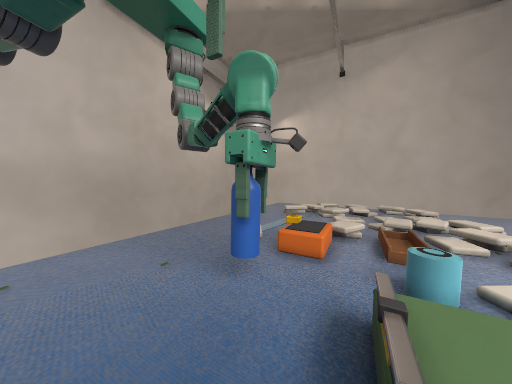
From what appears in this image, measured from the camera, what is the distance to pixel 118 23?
177.7cm

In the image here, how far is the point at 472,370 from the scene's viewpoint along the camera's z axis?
14.1 centimetres

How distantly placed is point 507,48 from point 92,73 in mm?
3969

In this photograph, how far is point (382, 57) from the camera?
8.076 feet

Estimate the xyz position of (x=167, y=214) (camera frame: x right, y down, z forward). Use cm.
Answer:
(-106.1, 27.0, 232.3)

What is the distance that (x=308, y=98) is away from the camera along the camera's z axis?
2.907m

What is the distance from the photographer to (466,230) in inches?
24.49

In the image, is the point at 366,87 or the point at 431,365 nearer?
the point at 431,365

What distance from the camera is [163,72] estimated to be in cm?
219.8

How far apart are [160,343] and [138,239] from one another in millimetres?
462

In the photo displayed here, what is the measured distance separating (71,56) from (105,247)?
1.852 m

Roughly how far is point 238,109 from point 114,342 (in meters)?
0.356

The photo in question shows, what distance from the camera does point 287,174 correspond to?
3.104 metres

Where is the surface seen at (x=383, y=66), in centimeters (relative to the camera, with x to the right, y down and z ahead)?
(161.9, -159.3, 246.0)

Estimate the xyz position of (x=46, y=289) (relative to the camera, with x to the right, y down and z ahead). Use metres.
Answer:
(-0.351, 0.163, 0.325)

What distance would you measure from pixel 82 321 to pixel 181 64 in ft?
2.581

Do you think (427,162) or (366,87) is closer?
(427,162)

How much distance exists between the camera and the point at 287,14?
218.9 cm

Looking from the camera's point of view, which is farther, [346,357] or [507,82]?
[507,82]

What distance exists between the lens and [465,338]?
0.171 meters

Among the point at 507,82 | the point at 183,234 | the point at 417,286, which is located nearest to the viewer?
the point at 417,286

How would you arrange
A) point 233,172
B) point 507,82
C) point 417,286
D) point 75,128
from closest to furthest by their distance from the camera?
point 417,286, point 75,128, point 507,82, point 233,172

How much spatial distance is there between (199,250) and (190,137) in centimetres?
32.8
